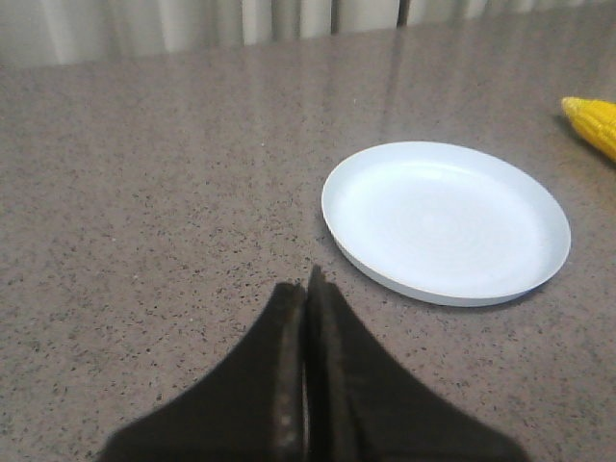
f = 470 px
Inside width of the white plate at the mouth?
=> 173mm
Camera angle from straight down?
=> 49°
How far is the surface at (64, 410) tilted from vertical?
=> 90°
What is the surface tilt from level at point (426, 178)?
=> 9°
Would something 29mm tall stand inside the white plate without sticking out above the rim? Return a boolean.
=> false
